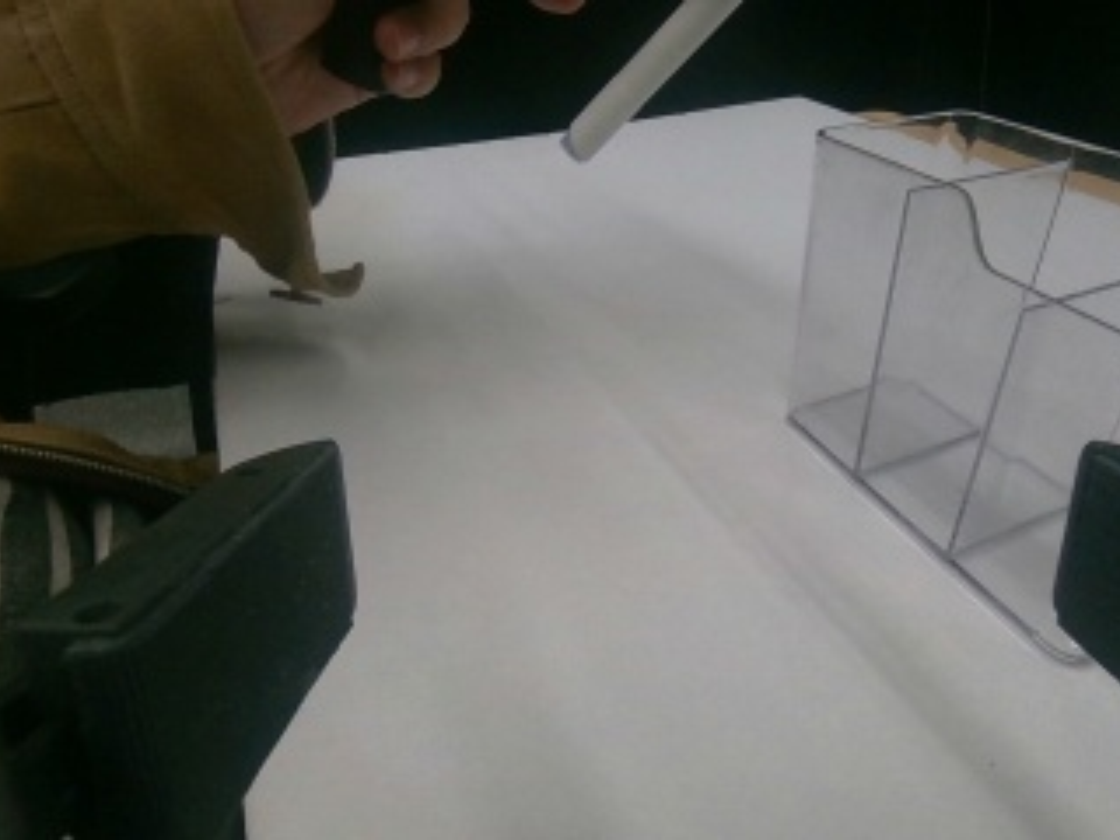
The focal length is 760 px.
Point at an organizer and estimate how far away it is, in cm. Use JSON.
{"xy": [1069, 351], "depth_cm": 16.0}
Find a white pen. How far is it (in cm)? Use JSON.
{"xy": [628, 92], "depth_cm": 22.3}
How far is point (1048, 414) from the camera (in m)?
0.169
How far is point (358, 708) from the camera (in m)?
0.179
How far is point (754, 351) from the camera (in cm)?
31.8
